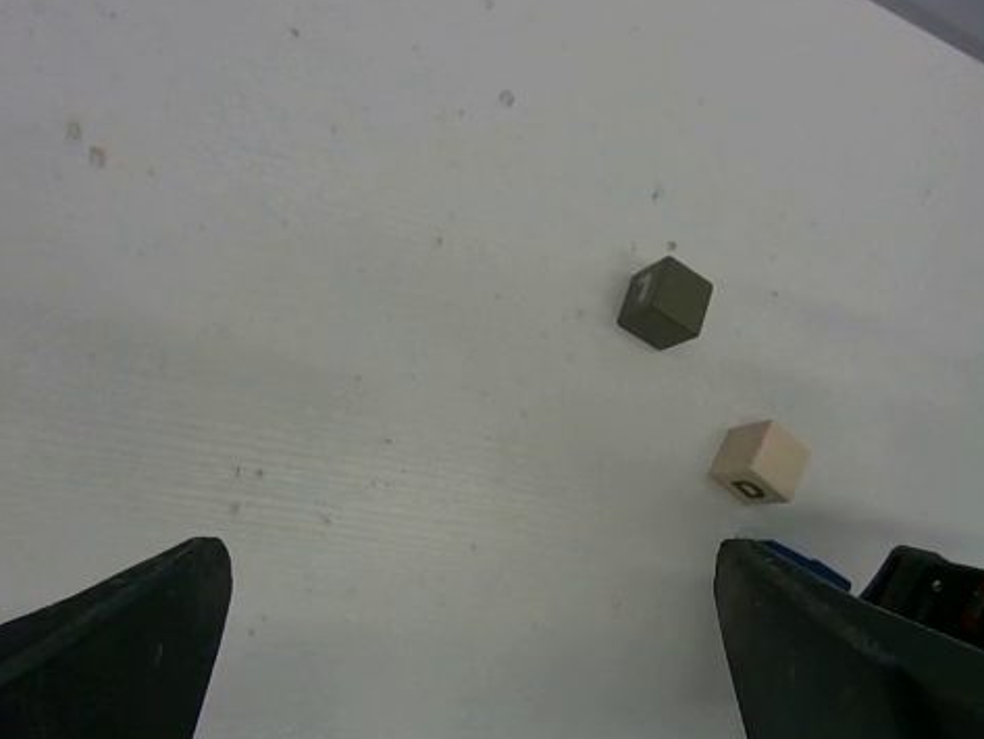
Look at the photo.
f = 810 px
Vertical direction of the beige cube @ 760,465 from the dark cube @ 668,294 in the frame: down
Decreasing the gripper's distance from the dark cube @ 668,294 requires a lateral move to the right.
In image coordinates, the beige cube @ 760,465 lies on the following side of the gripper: right.
